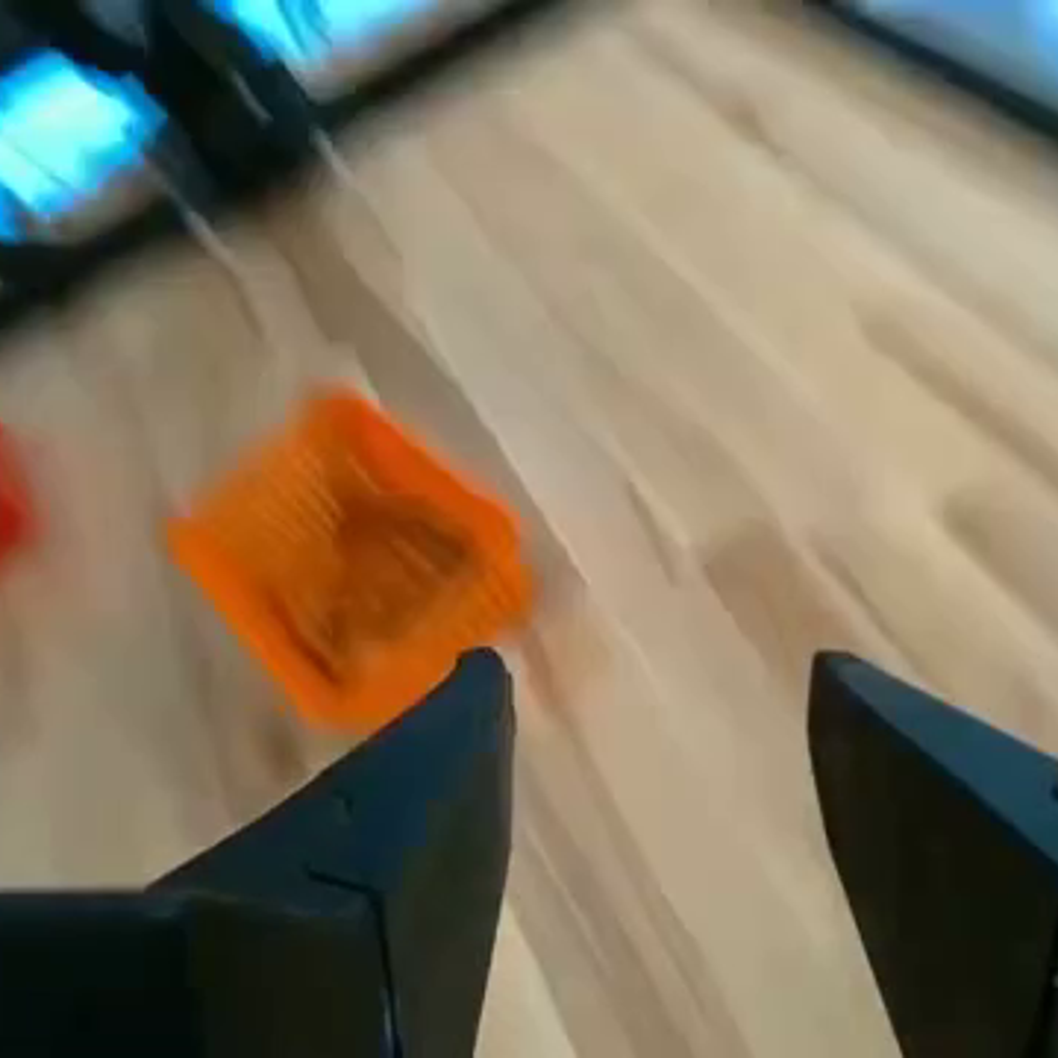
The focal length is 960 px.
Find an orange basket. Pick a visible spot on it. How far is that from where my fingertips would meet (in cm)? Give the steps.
Where the fingertips would meet: pixel (677, 691), depth ≈ 10.9 cm
Orange basket: pixel (348, 553), depth ≈ 46.8 cm
Ahead = object depth - fingertip depth = 46.8 - 10.9 = 35.9 cm
Right of the fingertips ≈ -12.7 cm
Down from the fingertips ≈ -0.6 cm
Straight-line distance = √(ahead² + right² + down²) = √(35.9² + (-12.7)² + (-0.6)²) = 38.1 cm
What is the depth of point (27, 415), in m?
0.63
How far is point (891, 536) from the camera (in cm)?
39.2
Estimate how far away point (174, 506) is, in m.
0.53
